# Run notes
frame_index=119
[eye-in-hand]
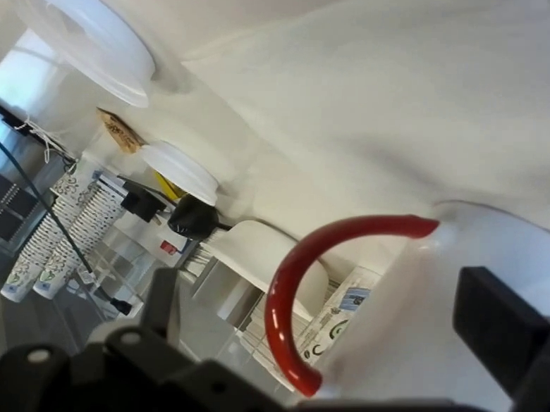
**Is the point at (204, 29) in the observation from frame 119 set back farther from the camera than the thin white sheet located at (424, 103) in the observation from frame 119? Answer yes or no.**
Yes.

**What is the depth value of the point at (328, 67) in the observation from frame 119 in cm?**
17.9 centimetres.

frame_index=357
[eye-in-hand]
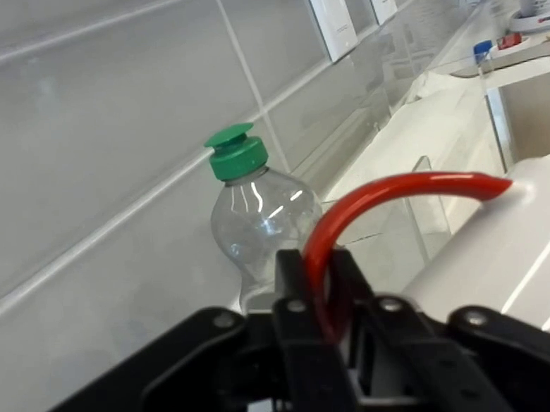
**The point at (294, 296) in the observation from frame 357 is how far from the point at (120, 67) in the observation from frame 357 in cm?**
23.9 centimetres.

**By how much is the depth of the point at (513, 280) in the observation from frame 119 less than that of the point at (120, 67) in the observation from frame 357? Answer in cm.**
12.6 centimetres.

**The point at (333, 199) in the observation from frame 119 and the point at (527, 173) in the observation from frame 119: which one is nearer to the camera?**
The point at (527, 173) in the observation from frame 119.

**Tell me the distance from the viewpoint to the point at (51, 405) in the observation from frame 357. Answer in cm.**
26.1 centimetres.

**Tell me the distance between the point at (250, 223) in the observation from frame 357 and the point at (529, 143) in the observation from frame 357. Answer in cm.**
43.5 centimetres.

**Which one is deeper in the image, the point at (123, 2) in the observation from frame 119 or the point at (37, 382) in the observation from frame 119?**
The point at (123, 2) in the observation from frame 119.

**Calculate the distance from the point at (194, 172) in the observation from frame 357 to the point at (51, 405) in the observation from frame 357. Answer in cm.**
17.6 centimetres.

